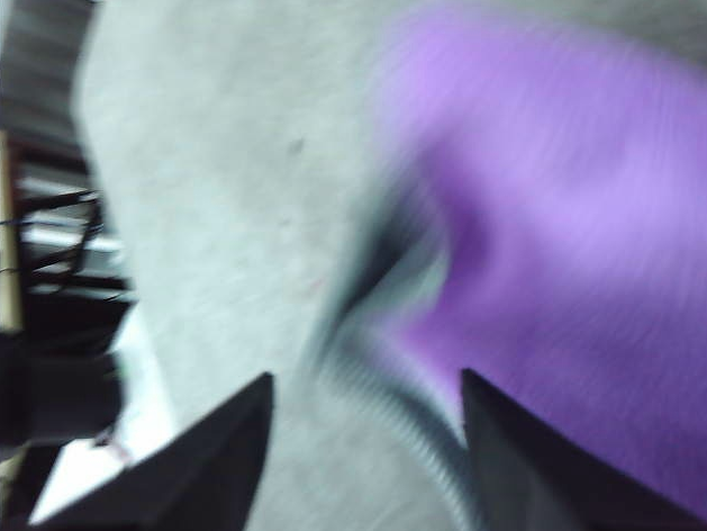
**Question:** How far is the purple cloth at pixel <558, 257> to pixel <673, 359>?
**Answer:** 36mm

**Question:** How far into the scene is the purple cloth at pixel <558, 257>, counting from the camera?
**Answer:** 135mm

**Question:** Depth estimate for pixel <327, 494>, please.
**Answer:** 208mm

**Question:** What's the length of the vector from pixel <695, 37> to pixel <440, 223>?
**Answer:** 87mm

